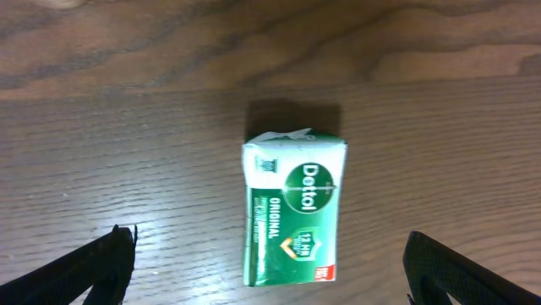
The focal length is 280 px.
Question: Give the sideways, vertical and forward/back distances from the fingertips to the green Dettol soap pack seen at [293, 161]. Give it in m. Reply in plain English.
Answer: That's 0.013 m to the right, 0.007 m up and 0.056 m forward.

